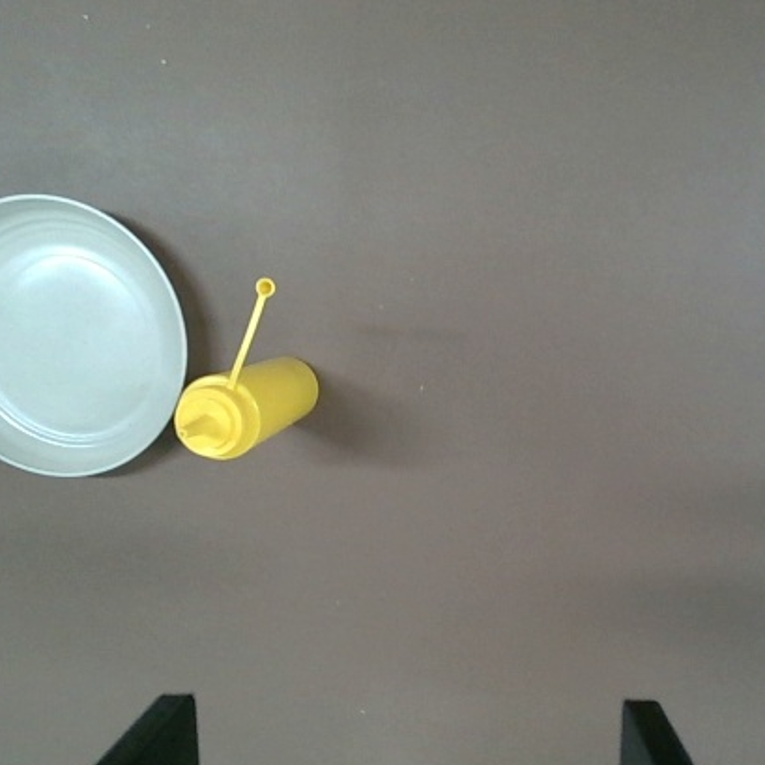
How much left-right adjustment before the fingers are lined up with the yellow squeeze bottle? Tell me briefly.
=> About 0.113m left, I think.
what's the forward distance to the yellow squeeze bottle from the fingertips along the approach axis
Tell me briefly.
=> Roughly 0.231m ahead of the tips.
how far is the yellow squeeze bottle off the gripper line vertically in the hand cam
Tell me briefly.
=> Moving 0.055m up aligns it.
